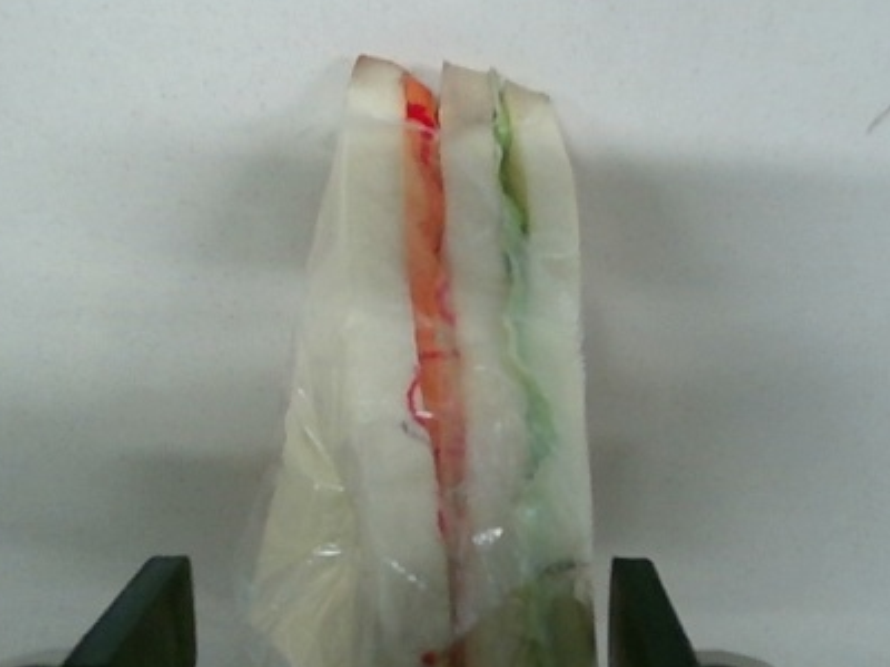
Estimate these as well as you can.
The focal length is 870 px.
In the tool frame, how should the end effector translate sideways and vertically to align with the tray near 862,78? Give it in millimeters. 109 mm to the right, then 99 mm up
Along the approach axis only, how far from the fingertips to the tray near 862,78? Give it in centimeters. 6.4 cm
